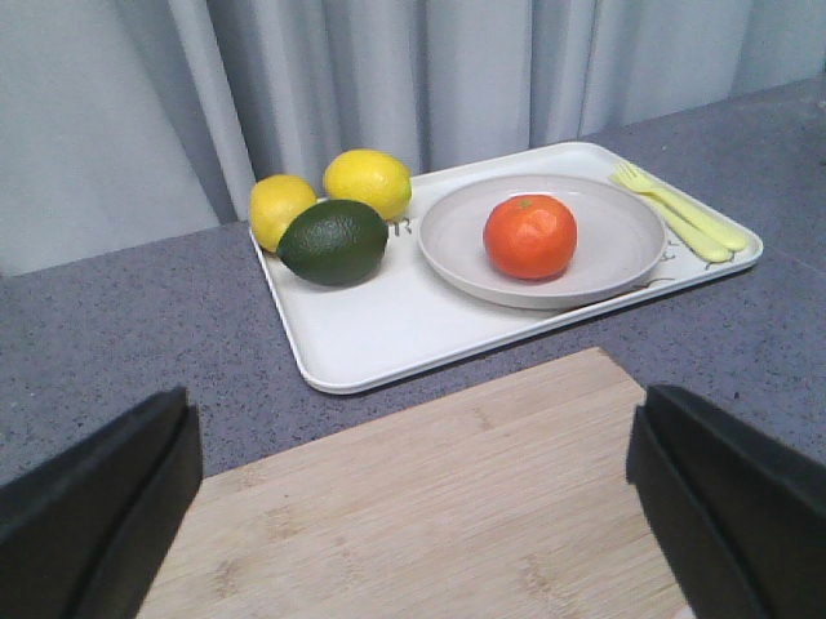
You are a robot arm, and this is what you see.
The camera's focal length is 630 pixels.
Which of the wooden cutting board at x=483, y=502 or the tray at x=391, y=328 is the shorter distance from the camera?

the wooden cutting board

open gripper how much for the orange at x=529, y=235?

2.7 in

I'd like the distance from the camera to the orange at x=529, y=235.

18.0 in

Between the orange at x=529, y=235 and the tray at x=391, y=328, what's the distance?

4.7 in

